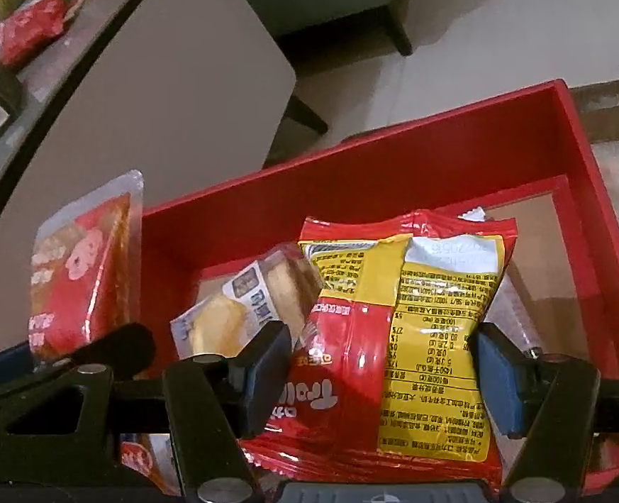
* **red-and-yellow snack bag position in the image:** (407, 321)
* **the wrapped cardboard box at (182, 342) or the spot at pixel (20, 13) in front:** not in frame
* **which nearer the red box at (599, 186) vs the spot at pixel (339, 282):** the spot at pixel (339, 282)
